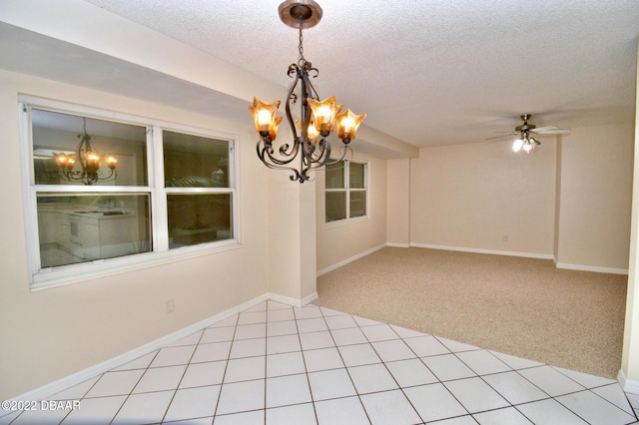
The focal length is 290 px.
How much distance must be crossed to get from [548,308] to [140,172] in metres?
4.57

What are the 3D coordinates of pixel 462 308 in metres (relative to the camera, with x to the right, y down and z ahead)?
(1.68, 1.13, 3.35)

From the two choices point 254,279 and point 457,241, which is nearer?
point 254,279

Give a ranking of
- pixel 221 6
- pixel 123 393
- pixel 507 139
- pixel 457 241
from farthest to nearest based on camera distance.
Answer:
pixel 457 241 → pixel 507 139 → pixel 123 393 → pixel 221 6

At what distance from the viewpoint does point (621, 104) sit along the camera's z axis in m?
3.41

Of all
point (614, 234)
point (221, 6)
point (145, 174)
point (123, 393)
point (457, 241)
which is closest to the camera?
point (221, 6)

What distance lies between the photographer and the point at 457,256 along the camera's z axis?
5.92 m

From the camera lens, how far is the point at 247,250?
3414mm

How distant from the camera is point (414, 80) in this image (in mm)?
2686

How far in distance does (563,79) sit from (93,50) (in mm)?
3706

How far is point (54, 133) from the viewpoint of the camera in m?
2.05

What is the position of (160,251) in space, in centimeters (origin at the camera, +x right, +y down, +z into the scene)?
(-147, 36, 264)

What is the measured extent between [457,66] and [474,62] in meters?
0.13

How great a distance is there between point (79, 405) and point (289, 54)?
283 centimetres

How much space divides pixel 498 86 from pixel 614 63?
2.64ft

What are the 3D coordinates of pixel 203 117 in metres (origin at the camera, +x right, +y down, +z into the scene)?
(-1.18, -0.97, 2.90)

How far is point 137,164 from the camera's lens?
2.49 m

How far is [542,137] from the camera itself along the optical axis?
5332 mm

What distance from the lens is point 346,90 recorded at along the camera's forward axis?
292 cm

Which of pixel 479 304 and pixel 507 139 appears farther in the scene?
pixel 507 139

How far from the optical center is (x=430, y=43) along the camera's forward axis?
2.03m

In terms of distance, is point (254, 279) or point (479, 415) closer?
point (479, 415)

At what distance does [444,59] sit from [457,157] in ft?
15.0
